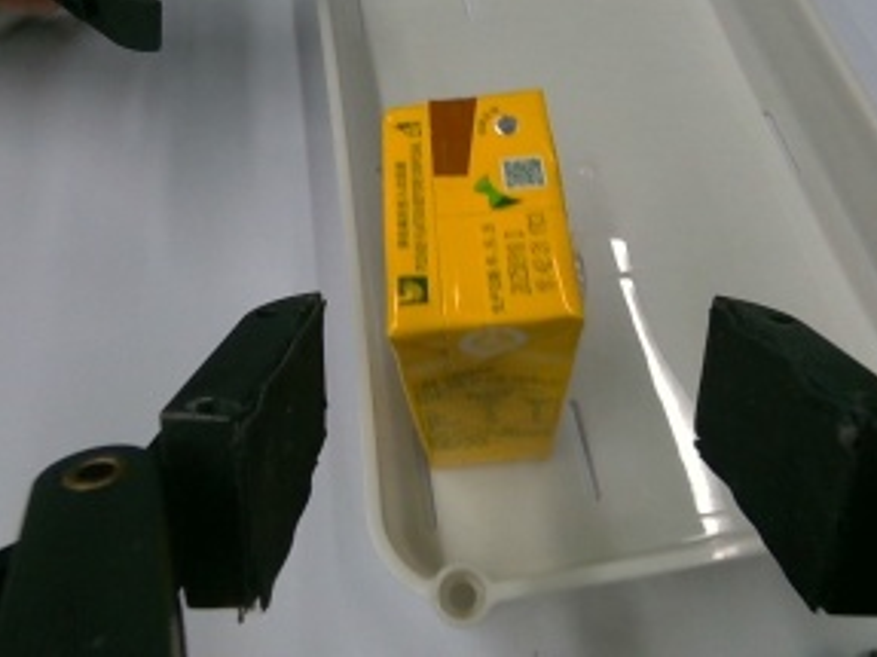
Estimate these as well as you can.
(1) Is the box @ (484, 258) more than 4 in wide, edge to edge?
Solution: nope
